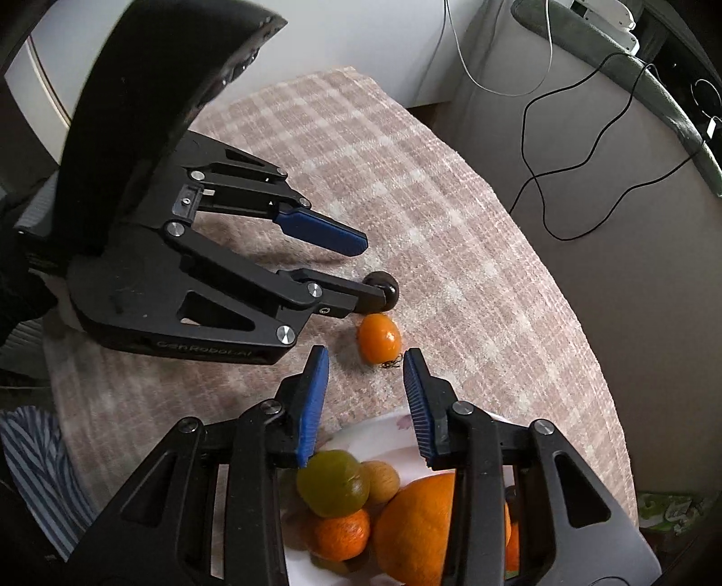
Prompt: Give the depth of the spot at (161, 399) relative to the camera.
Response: approx. 5.4 inches

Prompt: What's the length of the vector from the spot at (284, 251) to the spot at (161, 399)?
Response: approx. 5.3 inches

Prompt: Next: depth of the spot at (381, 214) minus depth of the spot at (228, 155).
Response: approx. 2.6 inches

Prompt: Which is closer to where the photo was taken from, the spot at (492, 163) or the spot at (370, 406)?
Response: the spot at (370, 406)

